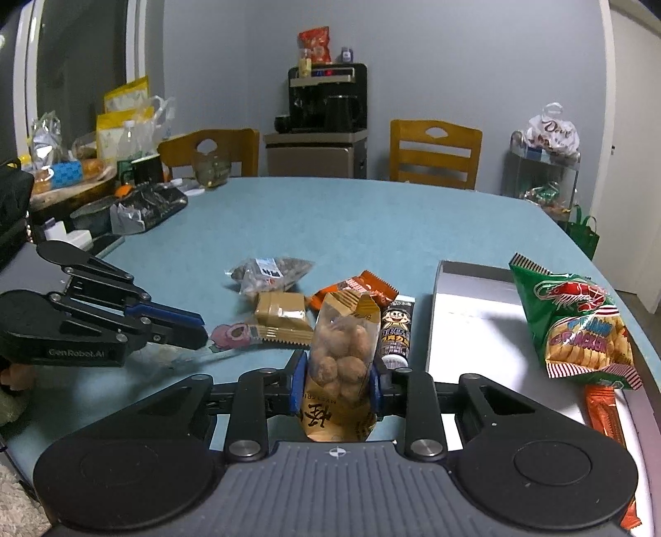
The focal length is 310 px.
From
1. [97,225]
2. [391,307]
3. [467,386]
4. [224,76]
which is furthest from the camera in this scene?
[224,76]

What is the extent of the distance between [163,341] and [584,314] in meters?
0.29

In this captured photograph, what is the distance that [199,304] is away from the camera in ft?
1.00

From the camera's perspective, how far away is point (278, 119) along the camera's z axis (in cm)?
120.3

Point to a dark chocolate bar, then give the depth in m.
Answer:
[396,330], 0.227 m

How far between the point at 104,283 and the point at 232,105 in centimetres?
151.2

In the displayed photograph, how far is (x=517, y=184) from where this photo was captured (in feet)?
3.94

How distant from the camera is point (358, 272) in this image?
13.55 inches

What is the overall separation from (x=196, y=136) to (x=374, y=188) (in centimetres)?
60.4

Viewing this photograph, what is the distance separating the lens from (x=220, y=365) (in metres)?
0.23

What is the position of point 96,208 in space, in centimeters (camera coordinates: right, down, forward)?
(-47.8, -15.1, 45.1)

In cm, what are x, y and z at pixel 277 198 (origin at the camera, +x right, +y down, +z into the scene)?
(-12.5, -17.6, 59.6)

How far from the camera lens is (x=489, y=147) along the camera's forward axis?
1.24 metres

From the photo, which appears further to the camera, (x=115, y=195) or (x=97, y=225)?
(x=115, y=195)

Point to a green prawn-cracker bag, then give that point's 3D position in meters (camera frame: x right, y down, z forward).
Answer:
[578, 322], at (0.159, 0.025, 0.157)

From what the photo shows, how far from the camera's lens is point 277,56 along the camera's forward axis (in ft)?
4.07

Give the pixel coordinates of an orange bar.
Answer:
(603, 417)

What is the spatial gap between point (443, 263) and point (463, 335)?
7.3 centimetres

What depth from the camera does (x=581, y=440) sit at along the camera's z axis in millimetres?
46

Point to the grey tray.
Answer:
(467, 313)

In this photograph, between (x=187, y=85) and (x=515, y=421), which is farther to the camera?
(x=187, y=85)
